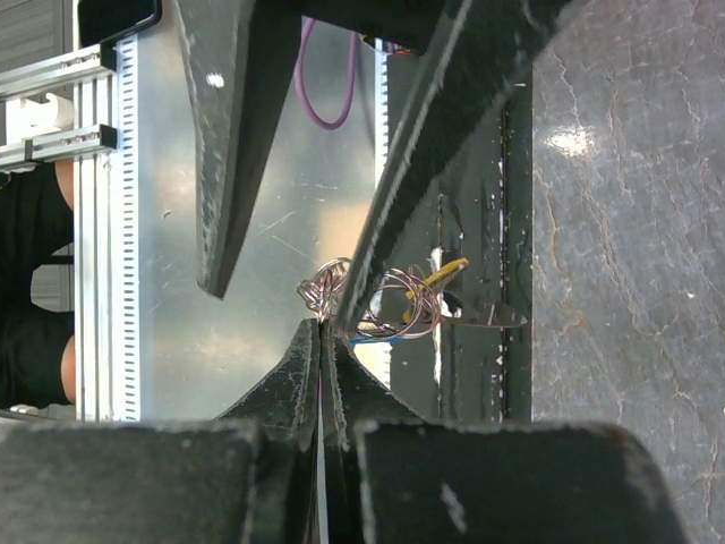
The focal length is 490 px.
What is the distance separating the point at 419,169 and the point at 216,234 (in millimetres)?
44

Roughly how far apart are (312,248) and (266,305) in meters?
0.089

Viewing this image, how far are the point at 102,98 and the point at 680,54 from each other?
677 mm

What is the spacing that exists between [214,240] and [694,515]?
500 mm

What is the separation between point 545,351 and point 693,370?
0.116m

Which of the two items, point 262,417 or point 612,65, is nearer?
point 262,417

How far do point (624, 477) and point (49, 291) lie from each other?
206.5cm

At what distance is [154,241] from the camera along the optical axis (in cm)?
63.0

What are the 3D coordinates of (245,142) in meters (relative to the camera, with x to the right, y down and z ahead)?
(-0.024, -0.026, 0.096)

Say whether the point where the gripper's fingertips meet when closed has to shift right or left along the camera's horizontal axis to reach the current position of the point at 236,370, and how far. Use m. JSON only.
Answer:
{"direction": "left", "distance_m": 0.142}

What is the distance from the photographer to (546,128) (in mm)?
467

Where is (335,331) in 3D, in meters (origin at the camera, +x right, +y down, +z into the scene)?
(-0.007, 0.016, 0.130)

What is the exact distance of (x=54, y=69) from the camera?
0.660 meters

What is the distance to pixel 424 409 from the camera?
507 millimetres

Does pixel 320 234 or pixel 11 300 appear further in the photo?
pixel 11 300

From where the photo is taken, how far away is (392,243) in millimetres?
103

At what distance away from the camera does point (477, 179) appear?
487 millimetres

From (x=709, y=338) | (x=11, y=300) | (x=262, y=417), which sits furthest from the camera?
(x=11, y=300)

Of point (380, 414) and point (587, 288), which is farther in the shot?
point (587, 288)

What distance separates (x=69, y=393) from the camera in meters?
0.800

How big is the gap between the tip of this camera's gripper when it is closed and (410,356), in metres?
0.373

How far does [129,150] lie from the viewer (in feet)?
2.108

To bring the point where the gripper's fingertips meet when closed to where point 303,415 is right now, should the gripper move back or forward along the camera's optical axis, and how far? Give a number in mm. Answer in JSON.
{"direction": "back", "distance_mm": 70}

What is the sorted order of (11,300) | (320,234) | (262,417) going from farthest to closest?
(11,300), (320,234), (262,417)

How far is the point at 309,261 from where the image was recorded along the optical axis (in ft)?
1.804

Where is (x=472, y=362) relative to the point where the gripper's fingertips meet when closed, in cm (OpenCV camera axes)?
(12.1, 7.1, 34.2)

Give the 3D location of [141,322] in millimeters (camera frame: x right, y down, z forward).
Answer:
(-301, 68, 640)
